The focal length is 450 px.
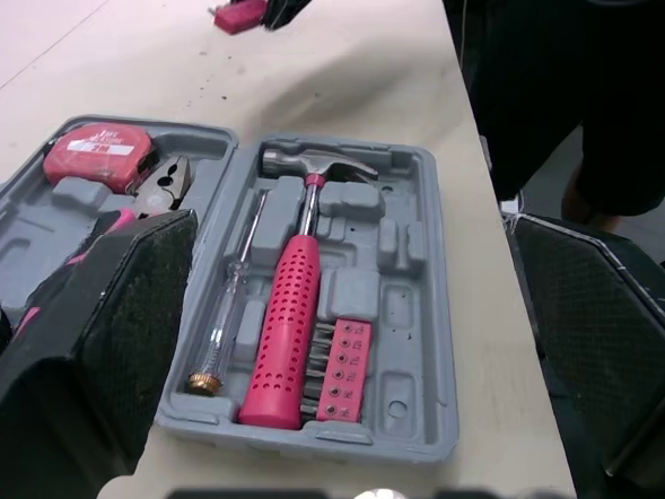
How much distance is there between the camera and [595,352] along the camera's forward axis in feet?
0.229

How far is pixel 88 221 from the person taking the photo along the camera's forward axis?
0.255m

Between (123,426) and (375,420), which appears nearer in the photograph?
(123,426)

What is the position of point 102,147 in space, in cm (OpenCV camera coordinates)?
(-14.3, -6.4, 27.2)

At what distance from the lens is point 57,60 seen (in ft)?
1.371

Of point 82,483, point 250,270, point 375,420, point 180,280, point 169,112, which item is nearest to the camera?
point 82,483

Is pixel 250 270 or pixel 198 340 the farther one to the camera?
pixel 250 270

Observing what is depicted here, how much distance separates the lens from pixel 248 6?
289mm

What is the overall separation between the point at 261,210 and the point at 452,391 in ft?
0.478

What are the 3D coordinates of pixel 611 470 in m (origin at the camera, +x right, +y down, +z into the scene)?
(0.043, 0.034, 0.067)

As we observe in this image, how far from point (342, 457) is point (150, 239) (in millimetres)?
118

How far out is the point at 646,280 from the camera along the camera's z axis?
0.064 meters

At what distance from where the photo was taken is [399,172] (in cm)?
28.9

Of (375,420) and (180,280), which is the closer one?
(180,280)

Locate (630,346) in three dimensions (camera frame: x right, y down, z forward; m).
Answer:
(0.043, 0.014, 0.062)

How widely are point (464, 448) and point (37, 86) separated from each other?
0.435m

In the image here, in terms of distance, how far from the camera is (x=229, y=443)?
160 millimetres

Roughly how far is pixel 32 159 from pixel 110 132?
0.156ft

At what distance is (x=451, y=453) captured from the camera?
154 millimetres

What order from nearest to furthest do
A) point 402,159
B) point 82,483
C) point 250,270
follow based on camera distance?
point 82,483 → point 250,270 → point 402,159

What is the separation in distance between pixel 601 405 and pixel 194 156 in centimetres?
28.0

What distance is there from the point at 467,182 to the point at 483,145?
0.202 feet

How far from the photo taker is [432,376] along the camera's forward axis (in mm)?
181
